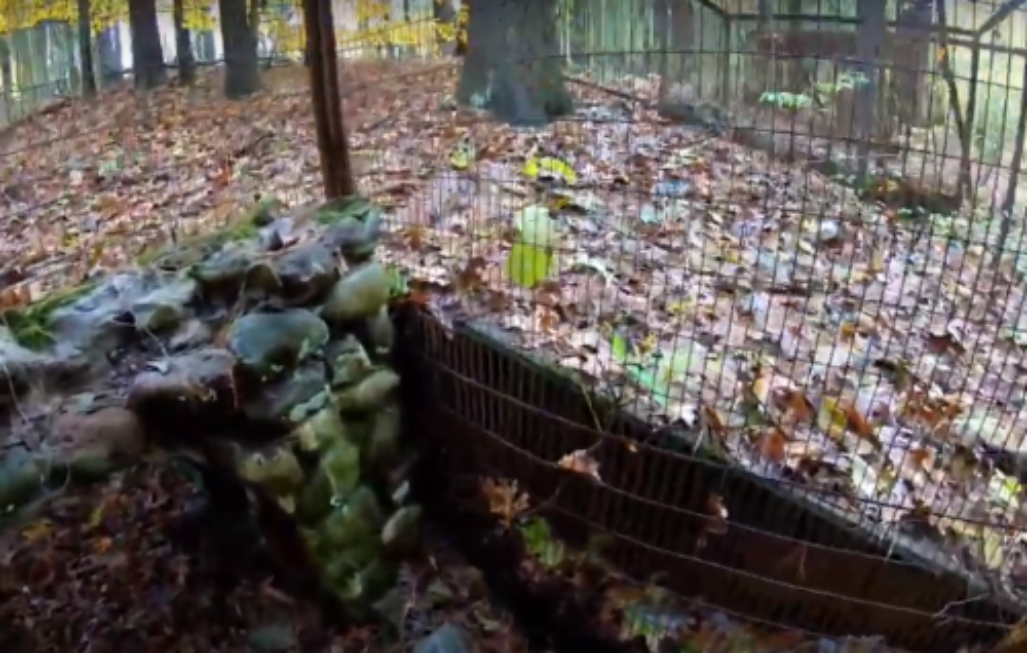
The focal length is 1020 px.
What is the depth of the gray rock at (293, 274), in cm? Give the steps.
Endpoints: (246, 289), (340, 263)
Real size ≈ 26.1 cm
Apparent size = √((340 − 246)² + (289 − 263)²) = 98 px
Depth = focal length × real size ÷ apparent size = 1020 × 26.1 ÷ 98 = 271.7 cm
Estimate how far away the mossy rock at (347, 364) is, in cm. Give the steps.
Endpoints: (335, 340), (356, 382)
Real size ≈ 12.9 cm
Apparent size = √((356 − 335)² + (382 − 340)²) = 47 px
Depth = focal length × real size ÷ apparent size = 1020 × 12.9 ÷ 47 = 280.0 cm
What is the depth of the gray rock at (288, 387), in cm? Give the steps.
Endpoints: (243, 412), (325, 371)
Real size ≈ 23.4 cm
Apparent size = √((325 − 243)² + (412 − 371)²) = 92 px
Depth = focal length × real size ÷ apparent size = 1020 × 23.4 ÷ 92 = 259.4 cm
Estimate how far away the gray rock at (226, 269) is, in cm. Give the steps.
Endpoints: (200, 287), (259, 248)
Real size ≈ 19.0 cm
Apparent size = √((259 − 200)² + (287 − 248)²) = 71 px
Depth = focal length × real size ÷ apparent size = 1020 × 19.0 ÷ 71 = 273.0 cm
